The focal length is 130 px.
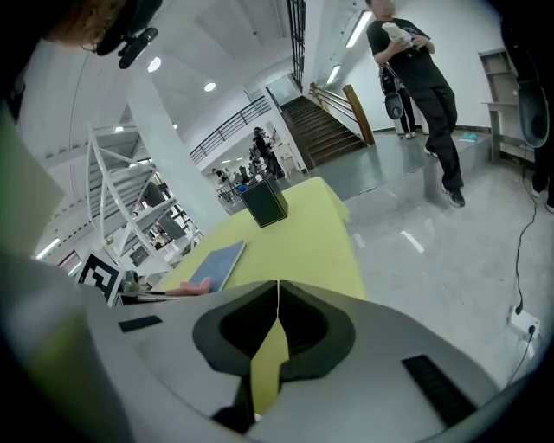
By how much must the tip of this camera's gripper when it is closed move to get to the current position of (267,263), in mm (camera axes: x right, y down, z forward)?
(-13, 32, 118)

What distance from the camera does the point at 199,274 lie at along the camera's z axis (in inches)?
11.34

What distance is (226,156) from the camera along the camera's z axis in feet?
16.941

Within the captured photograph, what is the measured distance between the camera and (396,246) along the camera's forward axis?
68.2 centimetres

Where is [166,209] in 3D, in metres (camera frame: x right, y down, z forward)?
(-1.273, -0.070, 1.216)

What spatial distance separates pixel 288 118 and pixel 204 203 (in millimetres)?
2234

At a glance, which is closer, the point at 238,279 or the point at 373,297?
the point at 238,279

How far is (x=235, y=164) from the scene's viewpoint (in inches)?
207.13

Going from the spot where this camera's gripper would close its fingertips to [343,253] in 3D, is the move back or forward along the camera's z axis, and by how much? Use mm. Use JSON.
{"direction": "forward", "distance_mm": 53}

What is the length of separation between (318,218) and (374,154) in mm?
2204

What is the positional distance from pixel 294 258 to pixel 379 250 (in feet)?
2.831

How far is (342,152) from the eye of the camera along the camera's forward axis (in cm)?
243.0

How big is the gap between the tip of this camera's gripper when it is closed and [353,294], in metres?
0.085

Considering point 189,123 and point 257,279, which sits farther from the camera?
point 189,123

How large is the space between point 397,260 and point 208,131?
7.023 meters

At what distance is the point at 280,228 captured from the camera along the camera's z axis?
311mm

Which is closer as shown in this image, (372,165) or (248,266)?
(248,266)

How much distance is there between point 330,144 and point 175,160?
2925 mm

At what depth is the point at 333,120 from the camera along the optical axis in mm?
2998

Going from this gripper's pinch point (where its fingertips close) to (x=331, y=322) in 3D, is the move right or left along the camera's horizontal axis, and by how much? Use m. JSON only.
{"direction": "right", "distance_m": 0.032}

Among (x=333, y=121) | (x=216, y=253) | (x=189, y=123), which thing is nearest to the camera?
(x=216, y=253)

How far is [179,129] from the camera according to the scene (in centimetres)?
428.8

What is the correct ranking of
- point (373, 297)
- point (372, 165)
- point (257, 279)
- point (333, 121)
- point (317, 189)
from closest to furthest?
point (257, 279), point (317, 189), point (373, 297), point (372, 165), point (333, 121)

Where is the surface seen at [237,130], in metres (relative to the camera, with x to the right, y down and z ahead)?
(-1.782, -3.714, 4.923)

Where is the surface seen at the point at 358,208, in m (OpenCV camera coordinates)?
(0.658, -0.058, 0.979)

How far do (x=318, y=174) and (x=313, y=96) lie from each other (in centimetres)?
377.2

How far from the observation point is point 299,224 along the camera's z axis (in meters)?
0.281
